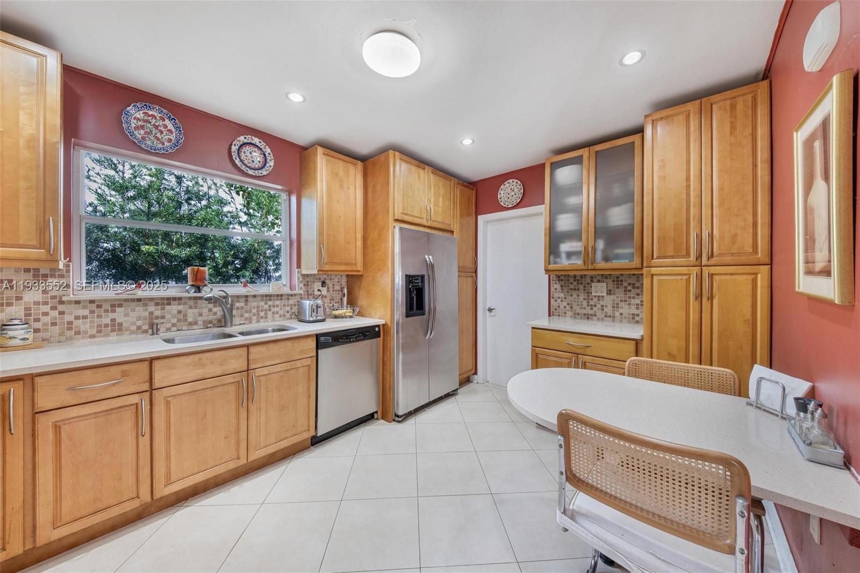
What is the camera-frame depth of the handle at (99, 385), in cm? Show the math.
Edges: (67, 390), (124, 380)
Physical size across the line of sight ~ 27.0 cm
Apparent size = sqrt((124 - 67)**2 + (390 - 380)**2) = 58 px
Focal length ~ 290 px
Distance = focal length * physical size / apparent size = 290 * 27.0 / 58 = 135.0 cm
